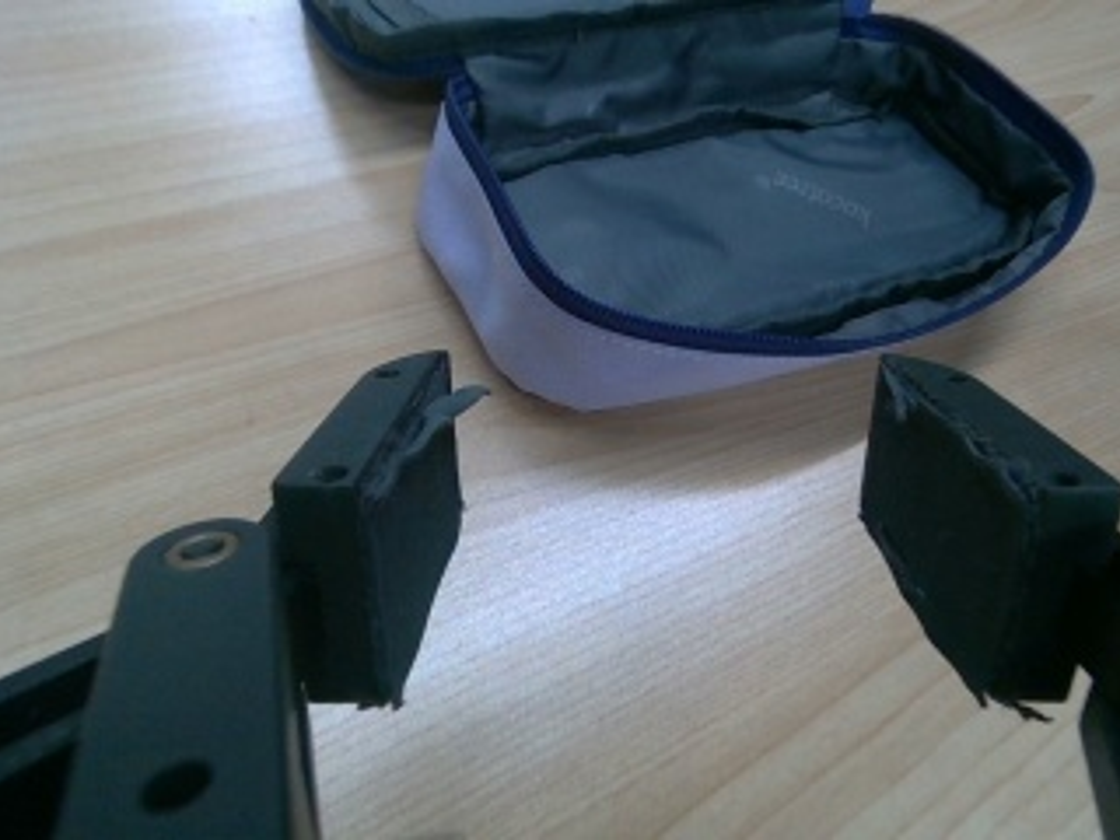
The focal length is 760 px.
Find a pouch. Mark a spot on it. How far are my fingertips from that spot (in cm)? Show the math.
Where the fingertips would meet: at (649, 387), depth ≈ 10.8 cm
Pouch: at (747, 183), depth ≈ 27.1 cm
Ahead = object depth - fingertip depth = 27.1 - 10.8 = 16.3 cm
Right of the fingertips ≈ 4.2 cm
Down from the fingertips ≈ -8.0 cm
Straight-line distance = √(ahead² + right² + down²) = √(16.3² + 4.2² + (-8.0)²) = 18.6 cm
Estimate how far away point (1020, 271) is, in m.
0.231
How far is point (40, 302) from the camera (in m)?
0.196
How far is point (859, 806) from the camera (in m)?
0.175
